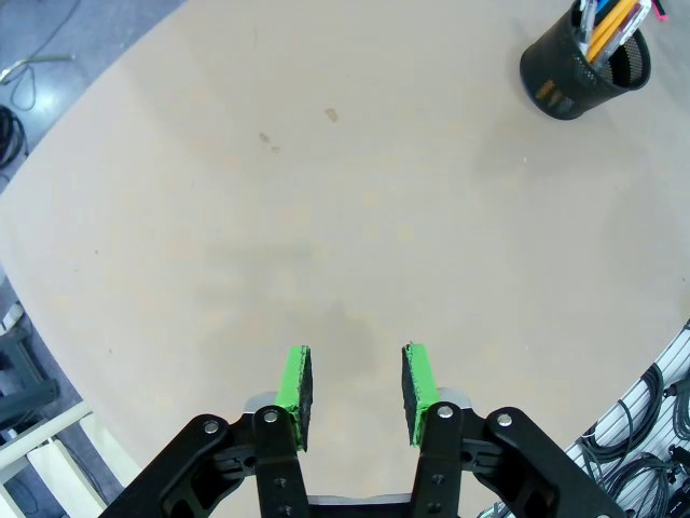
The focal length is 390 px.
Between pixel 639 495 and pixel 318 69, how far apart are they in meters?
0.872

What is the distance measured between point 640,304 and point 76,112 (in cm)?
60.6

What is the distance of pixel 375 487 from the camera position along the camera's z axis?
1.106ft

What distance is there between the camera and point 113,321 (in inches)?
12.70

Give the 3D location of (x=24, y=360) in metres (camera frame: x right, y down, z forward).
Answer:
(-1.122, 0.338, 1.008)

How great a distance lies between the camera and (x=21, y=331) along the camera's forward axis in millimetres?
1043

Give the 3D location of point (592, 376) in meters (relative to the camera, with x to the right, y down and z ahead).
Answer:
(0.250, 0.113, 0.328)

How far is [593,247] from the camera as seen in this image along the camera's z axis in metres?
0.316

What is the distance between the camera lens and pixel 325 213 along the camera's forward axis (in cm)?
31.4

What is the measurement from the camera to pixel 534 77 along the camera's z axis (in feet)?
0.933

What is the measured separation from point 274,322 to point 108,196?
0.194 m

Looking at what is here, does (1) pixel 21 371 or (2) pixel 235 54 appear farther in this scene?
(1) pixel 21 371

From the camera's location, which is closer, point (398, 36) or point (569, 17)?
point (569, 17)

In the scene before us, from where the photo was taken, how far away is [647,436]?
478 mm

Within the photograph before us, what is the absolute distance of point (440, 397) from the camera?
10.8 centimetres

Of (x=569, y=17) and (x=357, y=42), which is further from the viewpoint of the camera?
(x=357, y=42)

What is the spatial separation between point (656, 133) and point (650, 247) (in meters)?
0.124

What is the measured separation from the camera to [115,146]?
307 mm

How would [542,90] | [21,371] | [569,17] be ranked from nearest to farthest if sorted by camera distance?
[569,17], [542,90], [21,371]

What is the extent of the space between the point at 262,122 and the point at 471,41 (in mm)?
200

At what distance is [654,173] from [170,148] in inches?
18.71

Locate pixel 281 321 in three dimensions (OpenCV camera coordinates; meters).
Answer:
(-0.052, 0.047, 0.322)

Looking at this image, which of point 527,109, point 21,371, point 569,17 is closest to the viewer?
point 569,17
